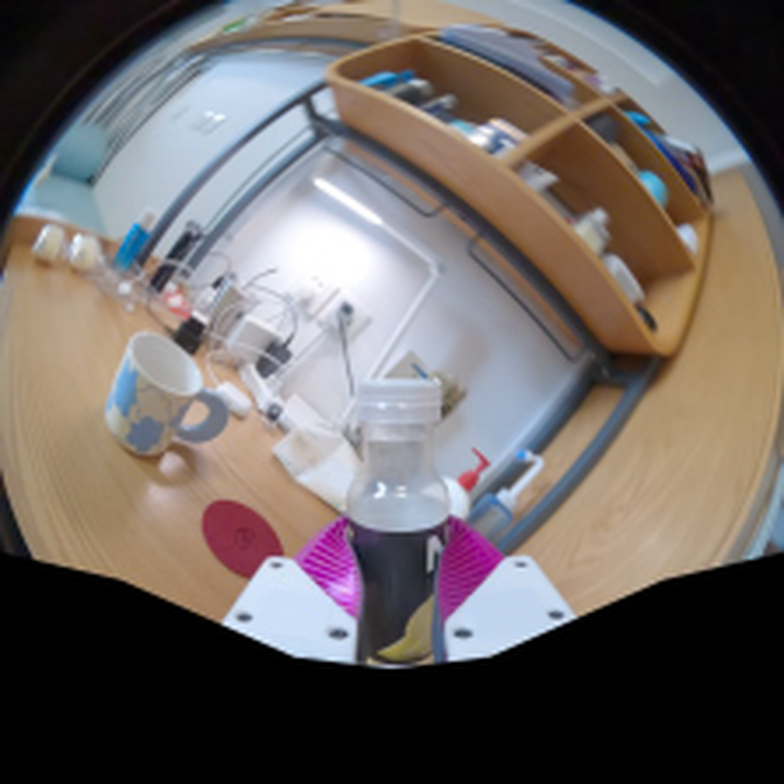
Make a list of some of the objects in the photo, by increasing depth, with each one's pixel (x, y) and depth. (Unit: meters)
- white floral mug: [155, 379]; 0.232 m
- red round coaster: [239, 537]; 0.232 m
- white power adapter: [229, 393]; 0.399 m
- white tissue: [316, 456]; 0.411 m
- white power adapter: [250, 337]; 0.499 m

